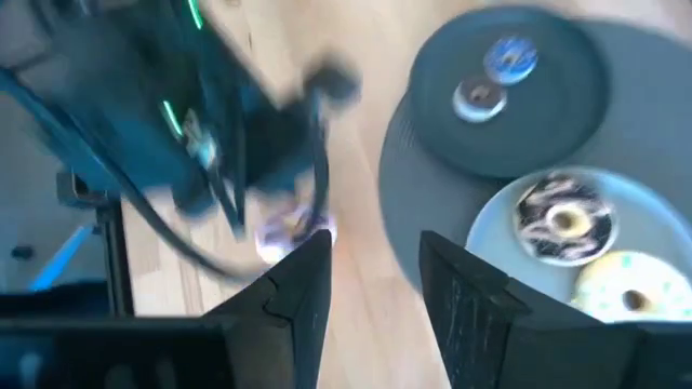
If rows were numbered upward starting from the bottom edge, which of the cream donut @ (627, 285) or the sprinkled chocolate donut @ (562, 220) would be in a lower-numbered row?
Answer:
The cream donut.
To tow the cream donut @ (627, 285) toward the nearer side edge of the picture, do you pull it right?
Answer:
Yes.
From the camera's view, which side of the gripper is the cream donut @ (627, 285) on, right or left?
Answer:
Right.
Gust hitting the sprinkled chocolate donut @ (562, 220) on its outward-facing side: would it move right or left in the photo?
Answer:
Left.
If the sprinkled chocolate donut @ (562, 220) were moved across to the opposite side of the gripper, which way would it go in the image, right or left?
Answer:
Left.
